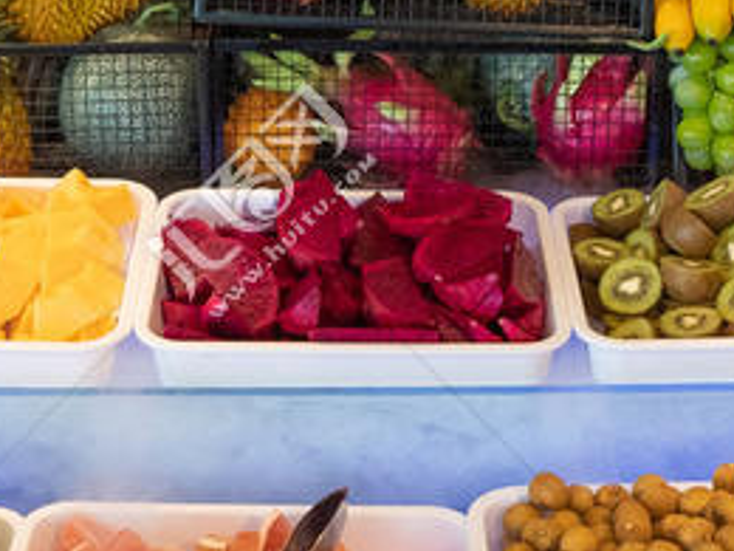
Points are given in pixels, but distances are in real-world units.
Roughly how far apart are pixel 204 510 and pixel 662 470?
0.55 m

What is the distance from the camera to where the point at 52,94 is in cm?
250

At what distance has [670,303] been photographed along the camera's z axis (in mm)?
2073

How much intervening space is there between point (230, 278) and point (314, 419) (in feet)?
0.64

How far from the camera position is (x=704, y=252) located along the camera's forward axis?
2.13 metres

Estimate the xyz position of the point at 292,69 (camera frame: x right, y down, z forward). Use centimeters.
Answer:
(-11, -29, 244)

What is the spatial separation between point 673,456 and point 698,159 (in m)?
0.55

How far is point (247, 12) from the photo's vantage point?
2.41m

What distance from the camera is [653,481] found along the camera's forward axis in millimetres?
1917

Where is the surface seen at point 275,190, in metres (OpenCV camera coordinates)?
(-0.12, -0.11, 2.21)

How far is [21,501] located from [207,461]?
23cm

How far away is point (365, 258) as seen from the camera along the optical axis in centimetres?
205

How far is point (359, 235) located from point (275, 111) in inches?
17.1

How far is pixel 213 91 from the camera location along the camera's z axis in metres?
2.43

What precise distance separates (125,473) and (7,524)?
0.17m

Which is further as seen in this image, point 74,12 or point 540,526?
point 74,12

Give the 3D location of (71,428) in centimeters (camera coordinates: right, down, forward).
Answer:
(-35, 18, 201)

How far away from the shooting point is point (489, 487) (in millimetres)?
2079

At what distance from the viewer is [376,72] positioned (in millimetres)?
2484
